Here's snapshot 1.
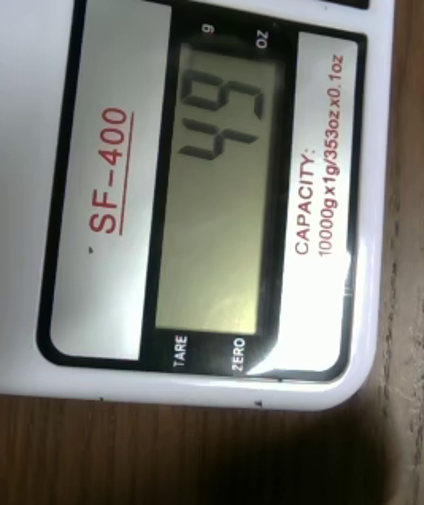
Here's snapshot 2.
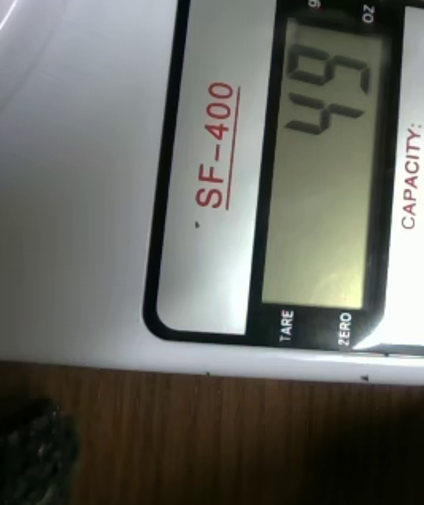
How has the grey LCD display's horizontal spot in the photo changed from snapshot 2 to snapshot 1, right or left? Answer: left
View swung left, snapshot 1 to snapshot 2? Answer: yes
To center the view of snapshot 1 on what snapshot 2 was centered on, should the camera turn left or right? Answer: left
